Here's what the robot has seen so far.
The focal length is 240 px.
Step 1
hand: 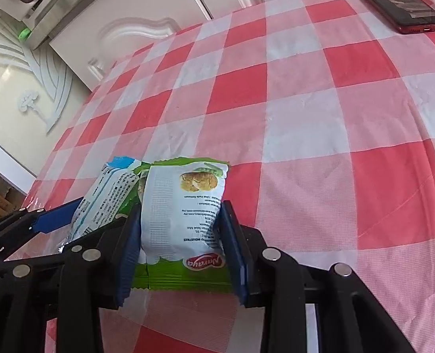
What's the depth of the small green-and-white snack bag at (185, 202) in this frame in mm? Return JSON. {"answer_mm": 113}
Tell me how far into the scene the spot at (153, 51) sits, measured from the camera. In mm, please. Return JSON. {"answer_mm": 376}
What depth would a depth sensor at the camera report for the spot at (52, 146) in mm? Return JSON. {"answer_mm": 560}
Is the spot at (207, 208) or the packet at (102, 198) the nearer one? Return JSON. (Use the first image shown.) {"answer": "spot at (207, 208)"}
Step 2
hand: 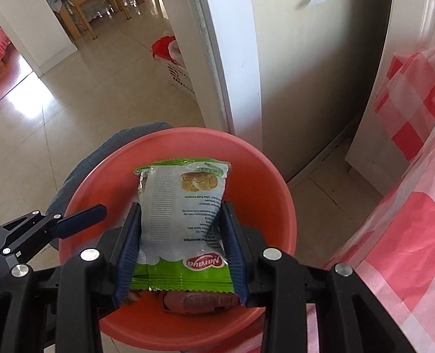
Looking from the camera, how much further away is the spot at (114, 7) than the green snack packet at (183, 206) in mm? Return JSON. {"answer_mm": 1639}
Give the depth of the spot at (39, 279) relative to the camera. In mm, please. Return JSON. {"answer_mm": 65}
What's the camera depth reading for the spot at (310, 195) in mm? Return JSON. {"answer_mm": 699}
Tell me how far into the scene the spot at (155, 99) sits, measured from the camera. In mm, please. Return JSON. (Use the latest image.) {"answer_mm": 1099}
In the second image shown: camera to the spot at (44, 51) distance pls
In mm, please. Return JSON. {"answer_mm": 1458}
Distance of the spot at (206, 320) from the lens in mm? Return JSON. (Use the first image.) {"answer_mm": 113}
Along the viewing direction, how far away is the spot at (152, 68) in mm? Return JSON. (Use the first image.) {"answer_mm": 330}
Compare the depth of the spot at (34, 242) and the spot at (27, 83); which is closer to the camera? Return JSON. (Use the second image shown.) {"answer": "spot at (34, 242)"}
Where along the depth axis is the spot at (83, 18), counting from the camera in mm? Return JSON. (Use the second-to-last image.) {"answer_mm": 371}
